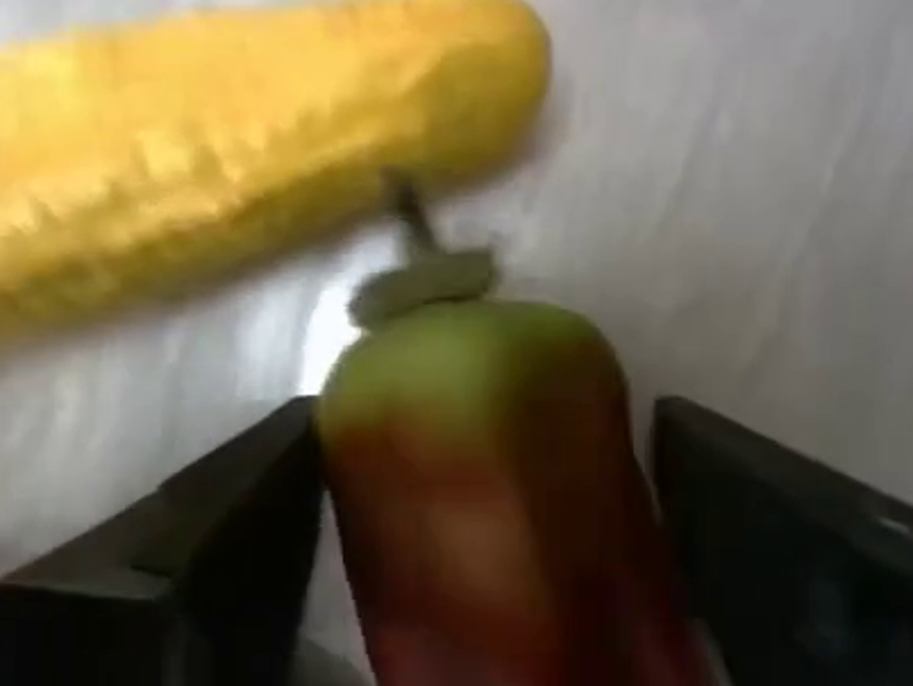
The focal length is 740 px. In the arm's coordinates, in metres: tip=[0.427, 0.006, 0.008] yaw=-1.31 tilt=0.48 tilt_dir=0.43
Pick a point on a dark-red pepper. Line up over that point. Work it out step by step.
Dark-red pepper: at (473, 505)
Where the gripper would land: (490, 435)
Offset right in the image ≈ -0.002 m
Offset up in the image ≈ -0.008 m
Image right, in the arm's axes = (cos(yaw), sin(yaw)) = (cos(-1.31), sin(-1.31)) = (0.258, -0.966)
Image up, in the arm's axes = (-sin(yaw), cos(yaw)) = (0.966, 0.258)
Move = offset right * image right + offset up * image up = -0.002 * (0.258, -0.966) + (-0.008) * (0.966, 0.258) = (-0.008, 0.000) m
Goal = tip + move = (0.427, 0.006) + (-0.008, 0.000) = (0.419, 0.006) m
Distance to move = sqrt((-0.008)^2 + 0.000^2) = 0.008 m
Lined up to begin with (within 0.02 m)? 0.008 < 0.02, so yes
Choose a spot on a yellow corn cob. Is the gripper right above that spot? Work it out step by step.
Yellow corn cob: at (123, 164)
Where the gripper would land: (490, 435)
Offset right in the image ≈ -0.046 m
Offset up in the image ≈ 0.035 m
Image right, in the arm's axes = (cos(yaw), sin(yaw)) = (cos(-1.31), sin(-1.31)) = (0.258, -0.966)
Image up, in the arm's axes = (-sin(yaw), cos(yaw)) = (0.966, 0.258)
Move = offset right * image right + offset up * image up = -0.046 * (0.258, -0.966) + 0.035 * (0.966, 0.258) = (0.022, 0.053) m
Goal = tip + move = (0.427, 0.006) + (0.022, 0.053) = (0.449, 0.059) m
Distance to move = sqrt(0.022^2 + 0.053^2) = 0.057 m
Lined up (within 0.02 m)? 0.057 >= 0.02, so no
